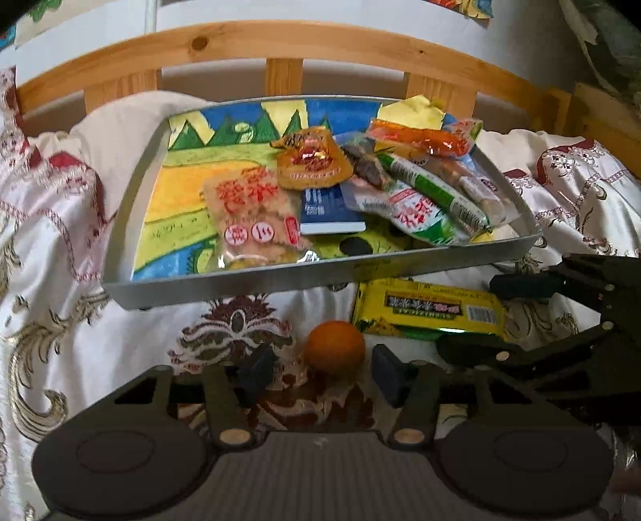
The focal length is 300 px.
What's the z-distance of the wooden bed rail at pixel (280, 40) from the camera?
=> 272 mm.
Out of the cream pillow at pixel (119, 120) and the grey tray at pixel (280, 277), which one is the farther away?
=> The cream pillow.
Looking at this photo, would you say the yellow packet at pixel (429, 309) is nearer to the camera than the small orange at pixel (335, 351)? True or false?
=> False.
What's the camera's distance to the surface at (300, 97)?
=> 317 mm.
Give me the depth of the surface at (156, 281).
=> 169 mm.
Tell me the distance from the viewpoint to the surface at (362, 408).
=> 153 mm.
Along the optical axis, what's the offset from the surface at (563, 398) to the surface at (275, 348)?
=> 85 mm.
